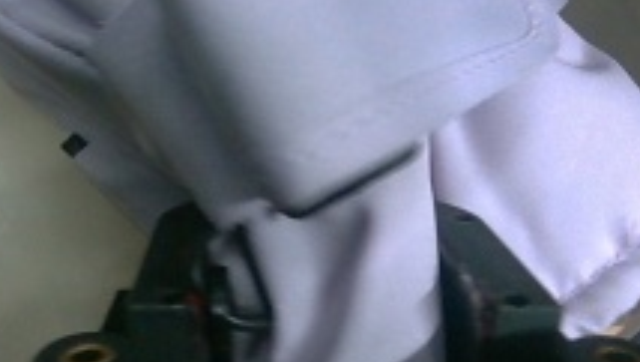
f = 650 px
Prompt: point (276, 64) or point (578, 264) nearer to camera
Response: point (276, 64)

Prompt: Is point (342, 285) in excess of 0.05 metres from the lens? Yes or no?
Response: yes

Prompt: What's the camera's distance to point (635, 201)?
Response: 0.106 metres

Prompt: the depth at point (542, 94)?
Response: 0.106 metres

